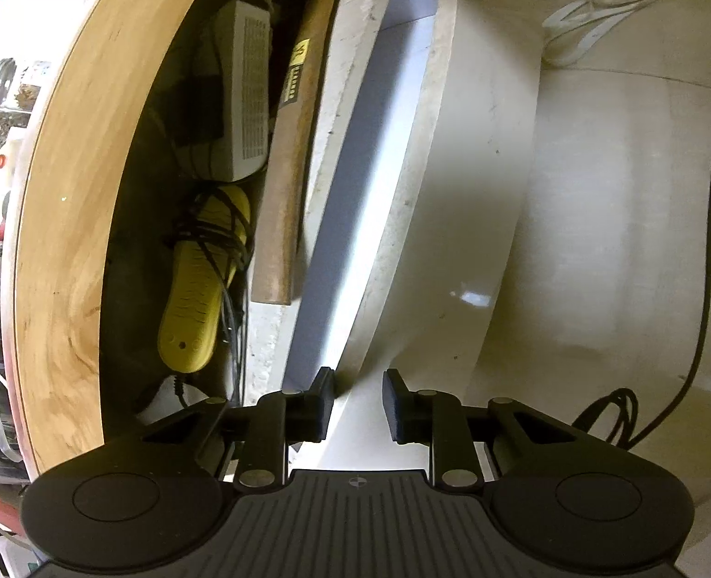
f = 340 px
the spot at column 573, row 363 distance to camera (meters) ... 0.25
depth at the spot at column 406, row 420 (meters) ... 0.10
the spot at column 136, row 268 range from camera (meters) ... 0.24
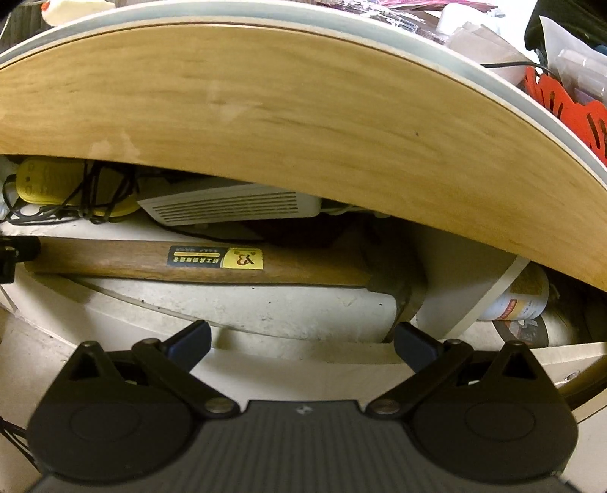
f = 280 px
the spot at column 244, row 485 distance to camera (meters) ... 0.03
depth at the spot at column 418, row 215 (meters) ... 0.09
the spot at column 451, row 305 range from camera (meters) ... 0.17
